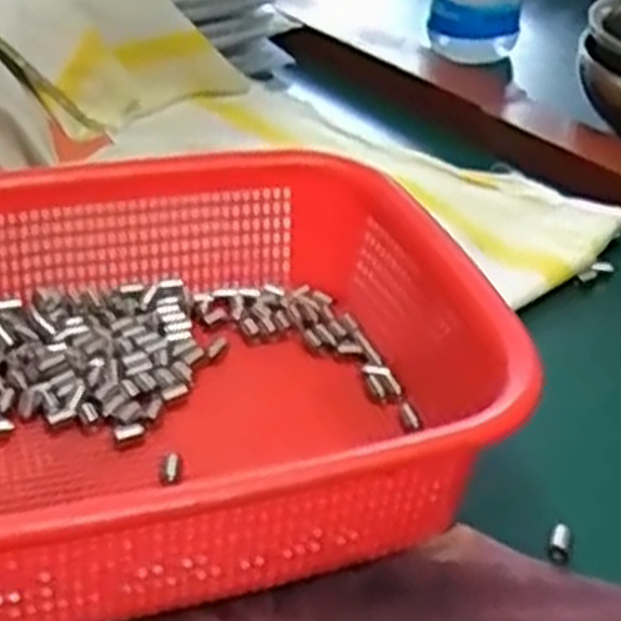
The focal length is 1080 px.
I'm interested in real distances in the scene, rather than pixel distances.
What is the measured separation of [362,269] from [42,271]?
148 mm

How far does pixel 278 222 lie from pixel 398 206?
7.4 cm

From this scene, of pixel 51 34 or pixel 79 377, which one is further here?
pixel 51 34

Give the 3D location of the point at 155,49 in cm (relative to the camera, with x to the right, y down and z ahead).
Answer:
(-10.0, -16.9, 68.7)

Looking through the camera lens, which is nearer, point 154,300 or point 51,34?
point 154,300

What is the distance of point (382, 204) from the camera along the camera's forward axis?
473 mm

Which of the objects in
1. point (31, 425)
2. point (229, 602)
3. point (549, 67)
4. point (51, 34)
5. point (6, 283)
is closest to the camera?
point (229, 602)

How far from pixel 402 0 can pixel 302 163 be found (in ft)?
2.32

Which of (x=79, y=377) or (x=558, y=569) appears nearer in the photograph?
(x=558, y=569)

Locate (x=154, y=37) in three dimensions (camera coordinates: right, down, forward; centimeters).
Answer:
(-10.1, -17.6, 68.2)

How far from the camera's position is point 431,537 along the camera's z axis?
404 mm

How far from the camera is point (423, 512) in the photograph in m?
0.39

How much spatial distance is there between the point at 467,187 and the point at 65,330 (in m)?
0.27

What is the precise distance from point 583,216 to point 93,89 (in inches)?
11.75

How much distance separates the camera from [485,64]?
2.640 ft

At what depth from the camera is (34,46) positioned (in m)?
0.67

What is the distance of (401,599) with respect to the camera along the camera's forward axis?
0.39m

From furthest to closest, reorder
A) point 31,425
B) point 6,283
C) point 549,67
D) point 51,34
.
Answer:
point 549,67, point 51,34, point 6,283, point 31,425

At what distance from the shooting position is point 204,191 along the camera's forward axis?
50.0 centimetres

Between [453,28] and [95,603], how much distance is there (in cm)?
55.6

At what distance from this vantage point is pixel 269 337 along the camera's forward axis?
0.49 meters

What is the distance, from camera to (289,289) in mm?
520

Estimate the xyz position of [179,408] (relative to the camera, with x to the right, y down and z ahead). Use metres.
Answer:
(-0.053, 0.039, 0.445)
